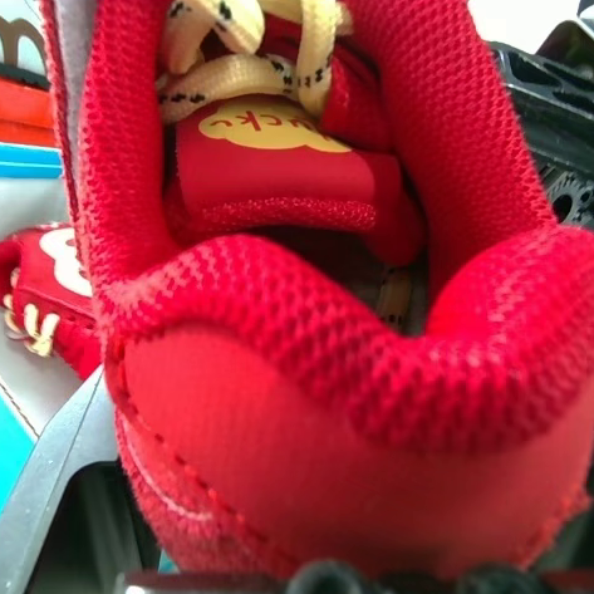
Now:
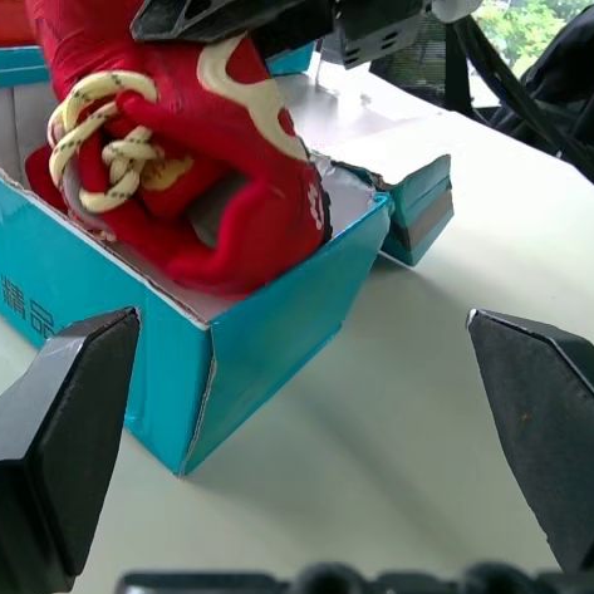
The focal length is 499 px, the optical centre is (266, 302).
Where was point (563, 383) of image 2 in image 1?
on the gripper
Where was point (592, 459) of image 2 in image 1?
on the gripper
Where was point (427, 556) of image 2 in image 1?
out of view
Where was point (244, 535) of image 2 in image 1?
out of view
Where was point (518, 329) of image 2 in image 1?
on the gripper
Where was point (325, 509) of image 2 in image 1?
out of view
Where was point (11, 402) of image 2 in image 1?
on the gripper
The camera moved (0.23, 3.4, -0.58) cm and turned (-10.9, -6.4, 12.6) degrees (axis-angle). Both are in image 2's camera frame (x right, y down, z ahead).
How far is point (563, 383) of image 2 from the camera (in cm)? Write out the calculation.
Match in image 1: it moves with the camera, so can't triangulate
Depth by eye ≈ 7.3 cm
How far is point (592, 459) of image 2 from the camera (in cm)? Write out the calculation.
Match in image 1: it moves with the camera, so can't triangulate
Depth by eye ≈ 6.6 cm
